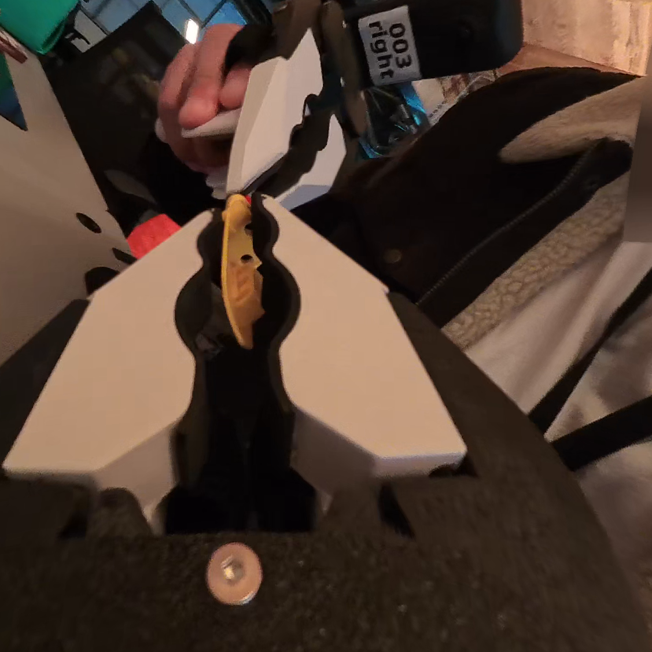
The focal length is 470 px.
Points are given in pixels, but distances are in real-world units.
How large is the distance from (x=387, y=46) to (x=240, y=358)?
0.247 metres

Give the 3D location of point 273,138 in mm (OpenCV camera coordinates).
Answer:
(-20, -69, 161)

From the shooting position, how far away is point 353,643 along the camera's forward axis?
0.170 ft

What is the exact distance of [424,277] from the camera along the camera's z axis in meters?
0.321

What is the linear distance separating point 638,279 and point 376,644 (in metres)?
0.286

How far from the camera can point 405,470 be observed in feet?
0.233

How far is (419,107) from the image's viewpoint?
14.293 ft

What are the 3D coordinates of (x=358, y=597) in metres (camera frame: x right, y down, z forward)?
(0.002, 0.027, 0.055)

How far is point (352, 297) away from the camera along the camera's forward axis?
0.097 m

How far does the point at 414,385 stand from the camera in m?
0.082

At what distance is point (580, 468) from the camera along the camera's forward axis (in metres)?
0.272

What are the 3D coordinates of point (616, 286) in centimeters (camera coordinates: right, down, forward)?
(15.2, -2.6, 28.3)

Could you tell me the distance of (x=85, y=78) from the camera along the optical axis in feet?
3.497

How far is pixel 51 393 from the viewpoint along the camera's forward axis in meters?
0.070
